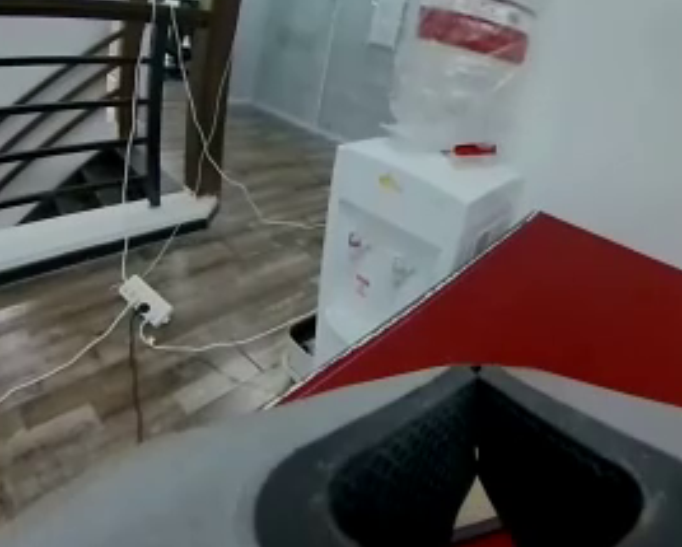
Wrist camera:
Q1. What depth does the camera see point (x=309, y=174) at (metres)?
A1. roughly 2.93 metres

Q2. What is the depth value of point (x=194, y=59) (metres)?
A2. roughly 1.71 metres

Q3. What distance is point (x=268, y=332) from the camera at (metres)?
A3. roughly 1.51 metres

